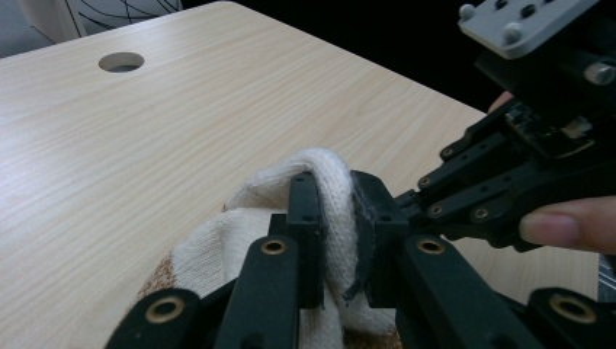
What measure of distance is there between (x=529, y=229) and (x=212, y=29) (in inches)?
18.20

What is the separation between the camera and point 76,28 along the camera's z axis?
1.269 m

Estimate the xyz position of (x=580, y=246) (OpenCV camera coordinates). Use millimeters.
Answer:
(102, 27, 117)

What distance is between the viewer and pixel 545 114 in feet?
0.388

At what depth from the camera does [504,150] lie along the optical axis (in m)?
0.156

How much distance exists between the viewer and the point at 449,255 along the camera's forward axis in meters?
0.067

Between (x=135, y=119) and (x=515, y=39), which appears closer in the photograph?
(x=515, y=39)

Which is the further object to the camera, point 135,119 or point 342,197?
point 135,119

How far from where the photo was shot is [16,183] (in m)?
0.237

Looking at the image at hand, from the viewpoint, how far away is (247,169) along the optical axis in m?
0.281

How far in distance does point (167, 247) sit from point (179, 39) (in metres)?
0.316

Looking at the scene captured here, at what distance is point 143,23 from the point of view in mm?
440

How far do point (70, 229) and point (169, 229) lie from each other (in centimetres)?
6.6

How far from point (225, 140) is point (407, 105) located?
0.742ft

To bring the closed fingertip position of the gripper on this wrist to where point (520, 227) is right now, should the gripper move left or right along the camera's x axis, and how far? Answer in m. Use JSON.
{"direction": "right", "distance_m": 0.077}

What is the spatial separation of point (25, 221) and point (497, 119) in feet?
1.007

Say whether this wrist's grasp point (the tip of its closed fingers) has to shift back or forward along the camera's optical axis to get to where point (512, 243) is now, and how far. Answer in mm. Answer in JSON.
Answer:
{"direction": "forward", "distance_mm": 21}

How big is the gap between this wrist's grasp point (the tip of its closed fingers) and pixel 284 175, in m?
0.022

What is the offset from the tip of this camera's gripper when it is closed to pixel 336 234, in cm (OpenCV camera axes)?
(-0.2, 0.9, -2.5)

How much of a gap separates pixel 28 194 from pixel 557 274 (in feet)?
1.355

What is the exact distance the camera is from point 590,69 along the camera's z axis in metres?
0.099

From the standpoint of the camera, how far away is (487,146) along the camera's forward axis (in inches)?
6.37

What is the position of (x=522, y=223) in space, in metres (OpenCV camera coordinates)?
(0.086, 0.020, 0.126)

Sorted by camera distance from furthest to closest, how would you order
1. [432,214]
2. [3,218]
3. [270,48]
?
[270,48] → [3,218] → [432,214]

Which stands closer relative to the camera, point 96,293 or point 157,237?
point 96,293

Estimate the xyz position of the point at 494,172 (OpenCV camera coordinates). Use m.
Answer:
(0.097, -0.001, 0.163)

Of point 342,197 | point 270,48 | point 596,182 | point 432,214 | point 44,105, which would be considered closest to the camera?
point 342,197
